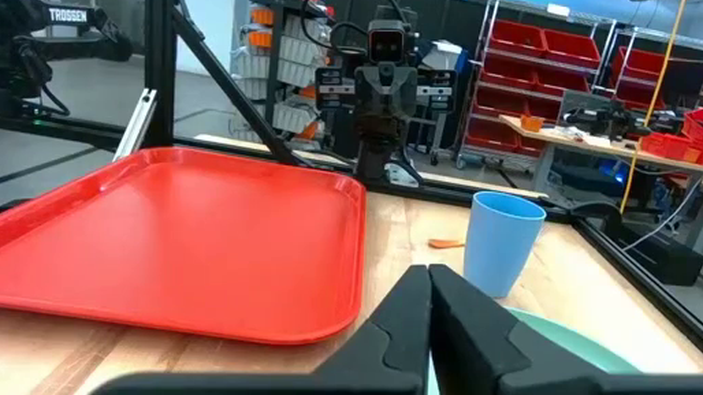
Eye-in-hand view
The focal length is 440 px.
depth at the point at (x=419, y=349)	6 cm
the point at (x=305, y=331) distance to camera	37 cm
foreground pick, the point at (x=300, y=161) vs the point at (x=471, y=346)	The point at (x=471, y=346)
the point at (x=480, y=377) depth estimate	6 cm
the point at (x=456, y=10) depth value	400 cm
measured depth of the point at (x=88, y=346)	32 cm
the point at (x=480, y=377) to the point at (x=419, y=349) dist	1 cm
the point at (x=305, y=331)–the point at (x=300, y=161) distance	41 cm
